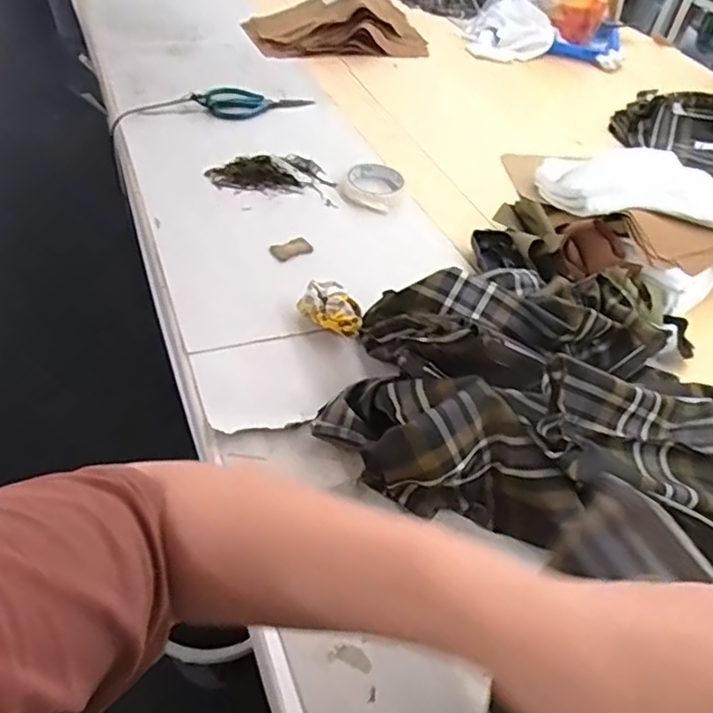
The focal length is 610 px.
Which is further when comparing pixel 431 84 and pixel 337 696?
pixel 431 84

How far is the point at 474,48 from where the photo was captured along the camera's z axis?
1.37 meters

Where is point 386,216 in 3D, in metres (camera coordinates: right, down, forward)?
(0.042, -0.194, 0.842)

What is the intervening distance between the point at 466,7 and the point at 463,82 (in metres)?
0.48

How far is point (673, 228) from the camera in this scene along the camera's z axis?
722mm

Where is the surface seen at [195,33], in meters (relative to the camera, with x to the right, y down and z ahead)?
(-0.357, -0.719, 1.357)

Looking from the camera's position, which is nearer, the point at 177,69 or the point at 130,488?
the point at 130,488

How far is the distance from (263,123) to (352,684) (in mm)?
853

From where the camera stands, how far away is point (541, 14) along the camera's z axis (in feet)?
4.43

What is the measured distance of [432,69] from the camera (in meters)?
1.25

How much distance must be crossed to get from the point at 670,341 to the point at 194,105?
2.642 feet

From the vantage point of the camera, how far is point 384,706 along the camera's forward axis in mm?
404

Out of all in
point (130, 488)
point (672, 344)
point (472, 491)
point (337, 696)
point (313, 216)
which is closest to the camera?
point (130, 488)

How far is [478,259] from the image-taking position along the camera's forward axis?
780mm

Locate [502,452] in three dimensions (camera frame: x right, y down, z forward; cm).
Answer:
(11.7, 7.7, 48.9)

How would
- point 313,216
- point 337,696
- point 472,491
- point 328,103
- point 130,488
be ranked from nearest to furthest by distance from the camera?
point 130,488 < point 337,696 < point 472,491 < point 313,216 < point 328,103

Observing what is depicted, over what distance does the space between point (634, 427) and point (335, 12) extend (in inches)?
43.98

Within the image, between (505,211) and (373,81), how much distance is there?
1.691 feet

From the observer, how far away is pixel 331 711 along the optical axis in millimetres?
398

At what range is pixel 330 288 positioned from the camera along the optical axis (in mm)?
651

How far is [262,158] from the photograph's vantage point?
2.862 ft

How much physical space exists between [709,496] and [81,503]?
47.3cm

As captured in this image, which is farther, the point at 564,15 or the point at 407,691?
the point at 564,15
